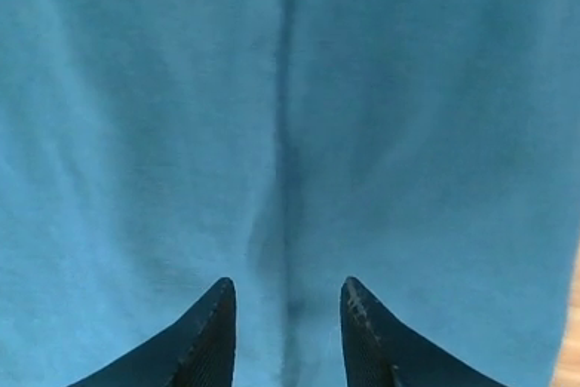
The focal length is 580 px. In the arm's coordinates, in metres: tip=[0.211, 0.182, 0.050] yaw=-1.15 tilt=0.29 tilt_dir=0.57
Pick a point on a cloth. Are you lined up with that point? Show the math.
Cloth: pixel (126, 85)
Spot straight below the gripper: (294, 224)
Gap right in the image ≈ -0.045 m
Gap up in the image ≈ 0.044 m
Image right, in the arm's axes = (cos(yaw), sin(yaw)) = (cos(-1.15), sin(-1.15)) = (0.408, -0.913)
Image up, in the arm's axes = (-sin(yaw), cos(yaw)) = (0.913, 0.408)
Move = gap right × image right + gap up × image up = -0.045 × (0.408, -0.913) + 0.044 × (0.913, 0.408) = (0.022, 0.059) m
New position = tip + move = (0.211, 0.182) + (0.022, 0.059) = (0.233, 0.241) m
Distance to move = √(0.022² + 0.059²) = 0.063 m
Lined up (within 0.02 m)? 0.063 ≥ 0.02, so no
